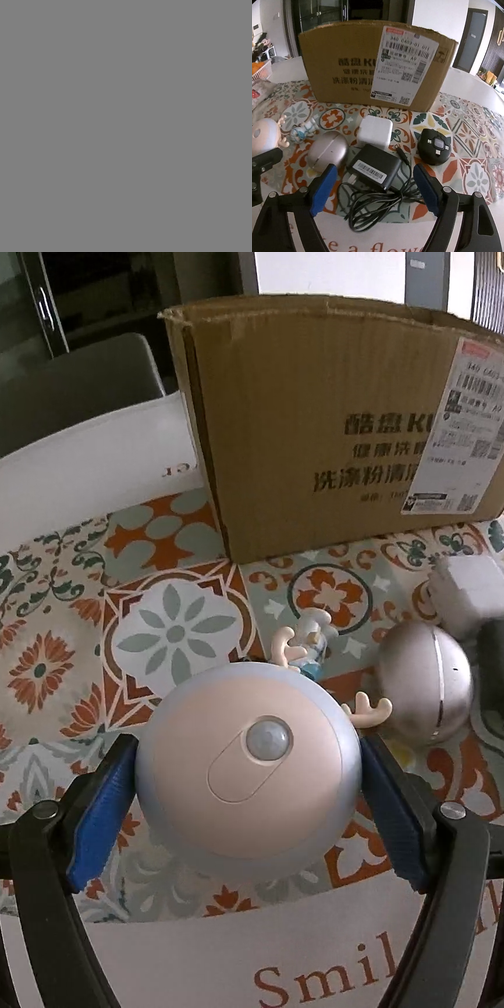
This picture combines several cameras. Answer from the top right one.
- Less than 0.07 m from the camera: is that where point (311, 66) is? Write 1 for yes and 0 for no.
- 0
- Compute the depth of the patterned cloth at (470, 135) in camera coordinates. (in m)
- around 0.202 m
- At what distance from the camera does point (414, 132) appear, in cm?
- around 19.6 cm
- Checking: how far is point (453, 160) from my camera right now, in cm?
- around 16.6 cm
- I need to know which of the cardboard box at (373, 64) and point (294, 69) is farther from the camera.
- point (294, 69)
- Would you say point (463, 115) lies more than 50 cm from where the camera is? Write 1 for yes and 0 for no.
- 0
